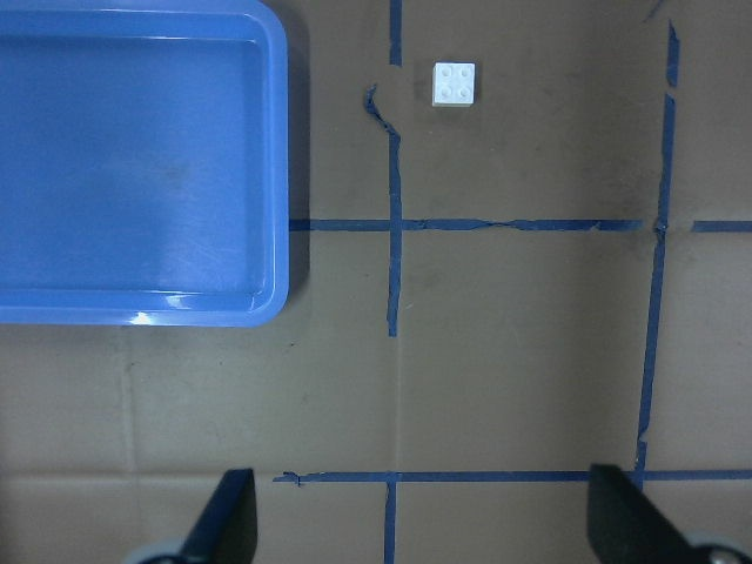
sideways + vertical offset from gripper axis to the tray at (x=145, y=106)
Left by 8.3 inches and up by 6.8 inches.
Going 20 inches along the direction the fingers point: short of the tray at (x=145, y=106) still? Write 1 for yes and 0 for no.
0
